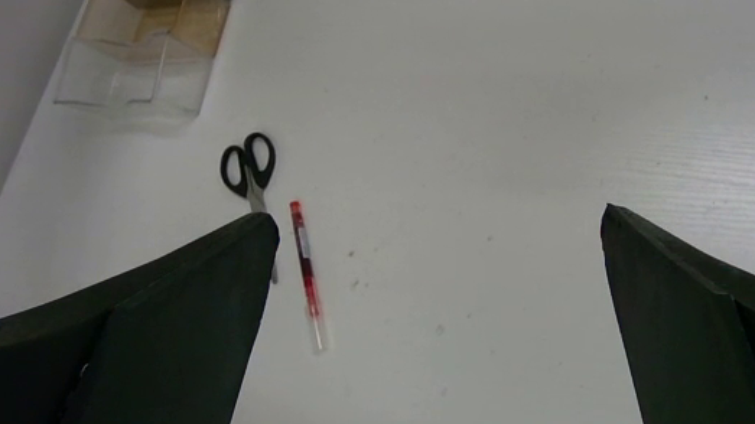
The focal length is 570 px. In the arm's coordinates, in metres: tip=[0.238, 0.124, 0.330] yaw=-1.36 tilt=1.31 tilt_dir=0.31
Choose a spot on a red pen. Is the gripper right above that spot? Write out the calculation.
Red pen: pixel (315, 313)
Going straight down, the gripper lands at: (602, 335)
Offset right in the image ≈ -0.243 m
Offset up in the image ≈ 0.029 m
Image right, in the arm's axes = (cos(yaw), sin(yaw)) = (cos(-1.36), sin(-1.36)) = (0.209, -0.978)
Image up, in the arm's axes = (-sin(yaw), cos(yaw)) = (0.978, 0.209)
Move = offset right * image right + offset up * image up = -0.243 * (0.209, -0.978) + 0.029 * (0.978, 0.209) = (-0.022, 0.244) m
New position = tip + move = (0.238, 0.124) + (-0.022, 0.244) = (0.216, 0.368) m
Length of the move = sqrt((-0.022)^2 + 0.244^2) = 0.245 m
Lined up (within 0.02 m)? 0.245 >= 0.02, so no
